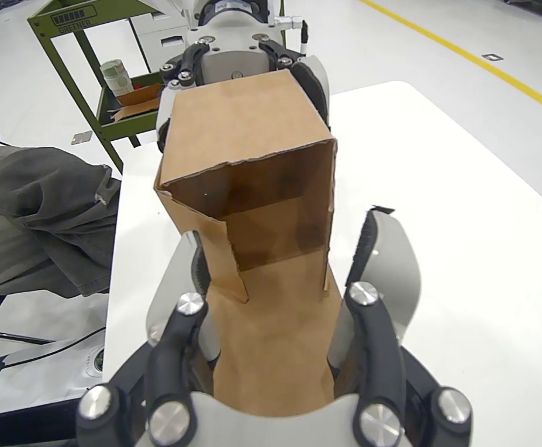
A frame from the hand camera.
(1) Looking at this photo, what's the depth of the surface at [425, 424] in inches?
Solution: 2.4 inches
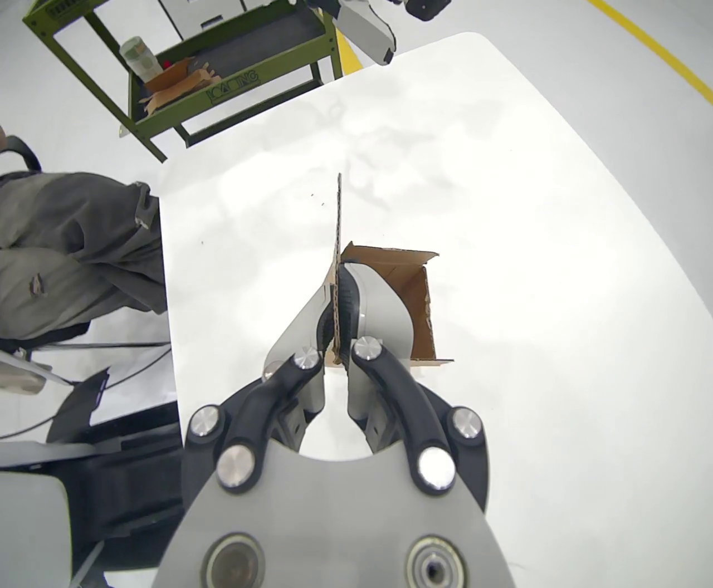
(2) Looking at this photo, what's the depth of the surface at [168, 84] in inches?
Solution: 29.9 inches
